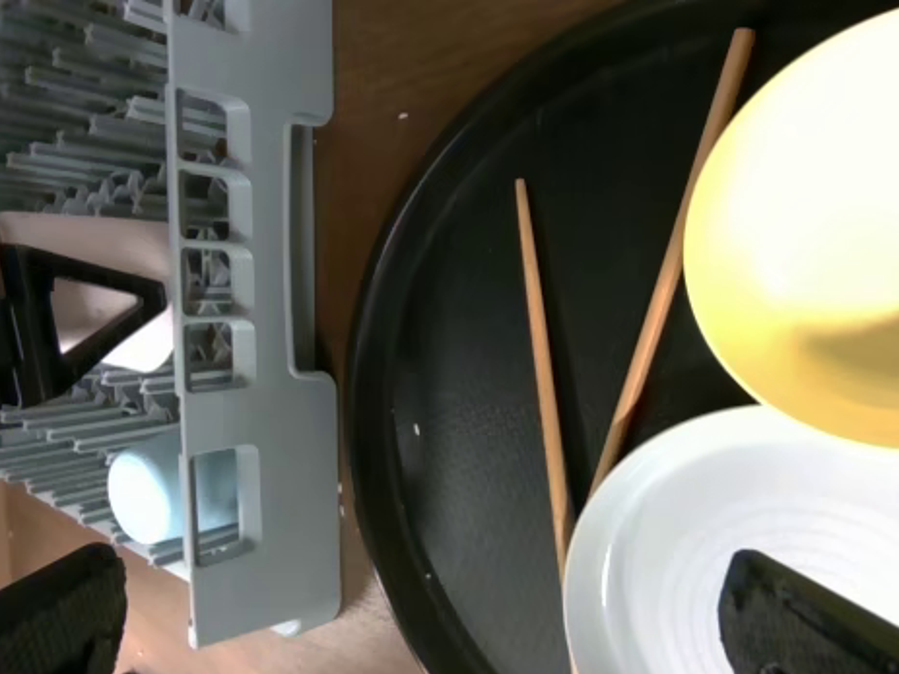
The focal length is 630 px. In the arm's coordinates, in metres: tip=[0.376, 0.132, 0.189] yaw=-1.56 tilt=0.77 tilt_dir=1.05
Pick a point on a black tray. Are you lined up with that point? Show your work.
Black tray: pixel (587, 123)
Going straight down, the gripper lands at: (730, 421)
Offset right in the picture ~ -0.067 m
Offset up in the picture ~ 0.122 m
Picture right, in the arm's axes = (cos(yaw), sin(yaw)) = (cos(-1.56), sin(-1.56)) = (0.011, -1.000)
Picture up, in the arm's axes = (-sin(yaw), cos(yaw)) = (1.000, 0.011)
Move = offset right * picture right + offset up * picture up = -0.067 * (0.011, -1.000) + 0.122 * (1.000, 0.011) = (0.121, 0.068) m
Goal = tip + move = (0.376, 0.132) + (0.121, 0.068) = (0.497, 0.200) m
Distance to move = sqrt(0.121**2 + 0.068**2) = 0.139 m
Lined up (within 0.02 m)? 0.139 >= 0.02, so no
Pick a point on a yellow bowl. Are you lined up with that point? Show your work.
Yellow bowl: pixel (866, 230)
Going straight down, the gripper lands at: (730, 421)
Offset right in the picture ~ 0.037 m
Offset up in the picture ~ 0.068 m
Picture right, in the arm's axes = (cos(yaw), sin(yaw)) = (cos(-1.56), sin(-1.56)) = (0.011, -1.000)
Picture up, in the arm's axes = (-sin(yaw), cos(yaw)) = (1.000, 0.011)
Move = offset right * picture right + offset up * picture up = 0.037 * (0.011, -1.000) + 0.068 * (1.000, 0.011) = (0.068, -0.036) m
Goal = tip + move = (0.376, 0.132) + (0.068, -0.036) = (0.444, 0.096) m
Distance to move = sqrt(0.068**2 + (-0.036)**2) = 0.077 m
Lined up (within 0.02 m)? 0.077 >= 0.02, so no
